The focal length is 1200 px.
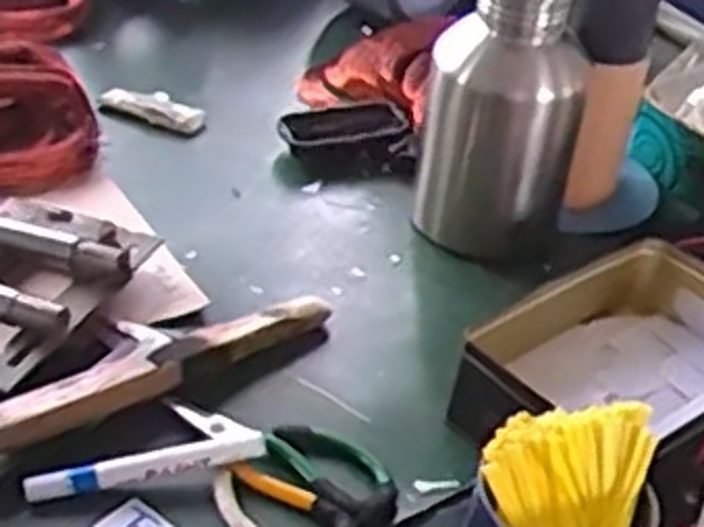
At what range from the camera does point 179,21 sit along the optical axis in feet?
4.461

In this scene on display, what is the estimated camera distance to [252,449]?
735 mm

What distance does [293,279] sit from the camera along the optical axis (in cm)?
91.8

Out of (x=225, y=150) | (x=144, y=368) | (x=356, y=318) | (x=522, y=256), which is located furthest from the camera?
(x=225, y=150)

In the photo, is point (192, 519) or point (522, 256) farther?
point (522, 256)

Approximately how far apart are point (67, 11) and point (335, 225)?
434 millimetres

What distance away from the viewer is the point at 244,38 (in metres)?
1.334

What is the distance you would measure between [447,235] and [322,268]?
0.115 m

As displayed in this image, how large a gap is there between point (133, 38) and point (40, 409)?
0.682 m

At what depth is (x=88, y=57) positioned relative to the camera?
1.244 meters

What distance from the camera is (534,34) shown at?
35.08 inches

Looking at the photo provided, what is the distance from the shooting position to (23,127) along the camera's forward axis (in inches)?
41.18

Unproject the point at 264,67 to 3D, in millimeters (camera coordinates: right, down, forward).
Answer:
(-87, -194, 1189)

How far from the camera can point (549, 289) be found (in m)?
0.834

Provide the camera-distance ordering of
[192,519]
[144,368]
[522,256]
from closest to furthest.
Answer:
[192,519], [144,368], [522,256]

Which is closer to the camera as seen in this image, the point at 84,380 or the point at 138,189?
the point at 84,380

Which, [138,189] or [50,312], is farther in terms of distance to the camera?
[138,189]

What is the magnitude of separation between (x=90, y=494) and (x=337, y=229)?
0.352 meters

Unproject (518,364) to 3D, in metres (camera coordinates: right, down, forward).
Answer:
(0.117, 0.071, 0.847)

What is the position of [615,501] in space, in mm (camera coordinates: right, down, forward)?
(146, 132, 666)

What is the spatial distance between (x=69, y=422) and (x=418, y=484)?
8.62 inches

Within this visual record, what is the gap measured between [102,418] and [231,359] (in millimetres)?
104

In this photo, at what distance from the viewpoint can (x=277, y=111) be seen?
109.6 cm
